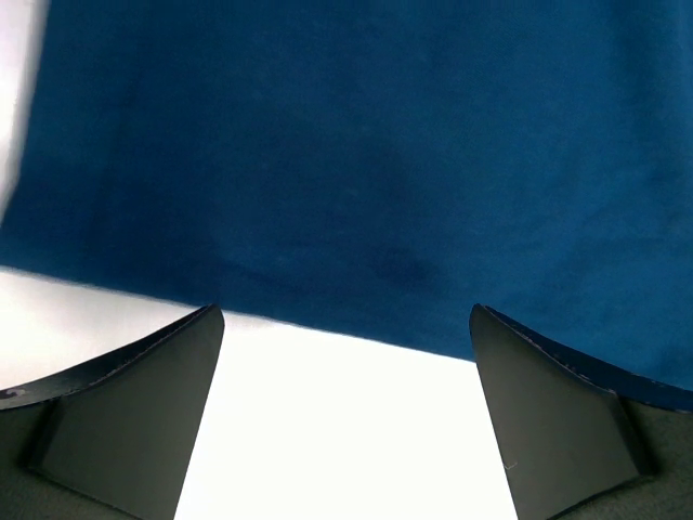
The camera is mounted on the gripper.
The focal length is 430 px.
Prompt: What distance is the spot at column 523, row 444 from the camera at?
[A] 105 mm
[B] 48 mm
[C] 156 mm
[D] 71 mm
Response: A

Prompt: Tell me the distance between the spot at column 535, row 293 and the spot at column 447, row 67.
[A] 219 mm
[B] 101 mm
Response: B

Prompt: Give the 3D distance separating the spot at column 491, row 284 and the spot at column 523, row 444.
[A] 86 mm
[B] 31 mm
[C] 142 mm
[D] 52 mm
Response: A

